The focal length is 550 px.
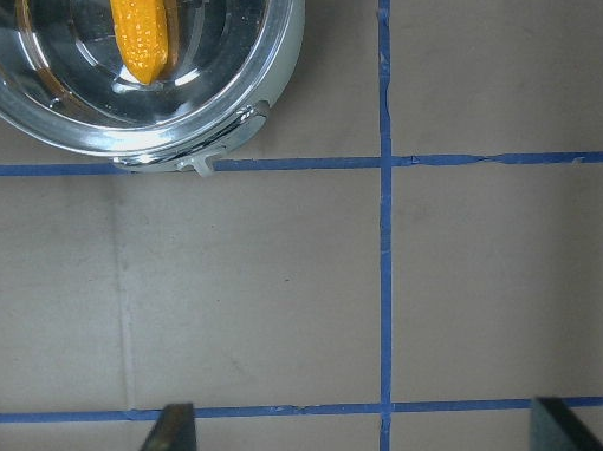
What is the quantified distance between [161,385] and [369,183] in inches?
10.87

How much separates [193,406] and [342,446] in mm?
150

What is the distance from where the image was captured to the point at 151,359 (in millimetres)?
528

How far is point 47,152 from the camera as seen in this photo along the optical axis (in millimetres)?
500

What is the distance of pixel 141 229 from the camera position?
509 millimetres

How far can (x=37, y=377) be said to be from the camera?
20.98 inches

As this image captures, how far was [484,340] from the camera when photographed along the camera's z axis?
51.9 cm

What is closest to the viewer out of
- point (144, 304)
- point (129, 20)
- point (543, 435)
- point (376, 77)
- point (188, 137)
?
point (543, 435)

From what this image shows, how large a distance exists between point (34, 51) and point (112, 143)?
12.6cm

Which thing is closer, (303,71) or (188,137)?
(188,137)

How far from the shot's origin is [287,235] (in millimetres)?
507

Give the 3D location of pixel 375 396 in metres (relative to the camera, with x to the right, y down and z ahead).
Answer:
(0.071, 0.165, 0.529)

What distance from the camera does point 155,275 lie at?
515mm

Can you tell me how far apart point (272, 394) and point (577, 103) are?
0.393 meters

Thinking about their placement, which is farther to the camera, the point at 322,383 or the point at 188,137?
the point at 322,383

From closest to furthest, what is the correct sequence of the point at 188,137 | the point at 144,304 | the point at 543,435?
the point at 543,435
the point at 188,137
the point at 144,304

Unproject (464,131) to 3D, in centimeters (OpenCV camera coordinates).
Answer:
(14.8, -8.5, 48.9)

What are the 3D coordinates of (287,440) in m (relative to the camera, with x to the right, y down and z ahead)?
(-0.013, 0.210, 0.538)

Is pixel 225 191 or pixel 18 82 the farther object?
pixel 225 191

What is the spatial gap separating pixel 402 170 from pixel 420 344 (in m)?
0.167

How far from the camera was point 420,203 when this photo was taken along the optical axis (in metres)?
0.500

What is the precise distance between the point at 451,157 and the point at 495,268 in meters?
0.114

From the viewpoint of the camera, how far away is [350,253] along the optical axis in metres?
0.508
